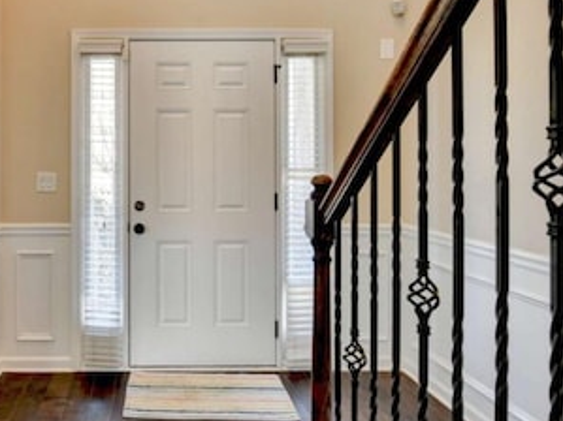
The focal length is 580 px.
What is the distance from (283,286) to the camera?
3695 millimetres

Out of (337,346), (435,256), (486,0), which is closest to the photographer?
(337,346)

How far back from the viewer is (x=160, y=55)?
3.45 metres

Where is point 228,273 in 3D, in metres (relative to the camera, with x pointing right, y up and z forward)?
(-0.34, -0.39, 3.65)

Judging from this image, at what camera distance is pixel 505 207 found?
882mm

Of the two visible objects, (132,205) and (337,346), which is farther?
(132,205)

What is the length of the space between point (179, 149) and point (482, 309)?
1835mm

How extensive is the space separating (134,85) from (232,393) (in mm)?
1890

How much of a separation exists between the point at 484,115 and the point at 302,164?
1.10 m

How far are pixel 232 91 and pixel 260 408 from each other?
6.02ft

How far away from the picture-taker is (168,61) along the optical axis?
136 inches

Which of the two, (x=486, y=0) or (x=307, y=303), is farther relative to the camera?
(x=307, y=303)

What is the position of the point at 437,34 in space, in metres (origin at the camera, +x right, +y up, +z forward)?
(0.24, 0.29, 0.99)

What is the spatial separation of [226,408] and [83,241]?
1.27 metres

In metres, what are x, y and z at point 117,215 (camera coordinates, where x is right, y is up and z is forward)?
(-1.00, -0.03, 3.44)

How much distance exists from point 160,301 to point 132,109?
1.20m

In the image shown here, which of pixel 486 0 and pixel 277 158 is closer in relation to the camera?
pixel 486 0

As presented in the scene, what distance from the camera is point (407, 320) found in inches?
148

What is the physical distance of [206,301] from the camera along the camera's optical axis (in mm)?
3630

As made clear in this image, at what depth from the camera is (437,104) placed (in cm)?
333

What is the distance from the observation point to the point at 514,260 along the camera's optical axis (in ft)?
8.89

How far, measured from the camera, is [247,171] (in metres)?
3.62

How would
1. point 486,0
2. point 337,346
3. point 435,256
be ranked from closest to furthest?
point 337,346 < point 486,0 < point 435,256
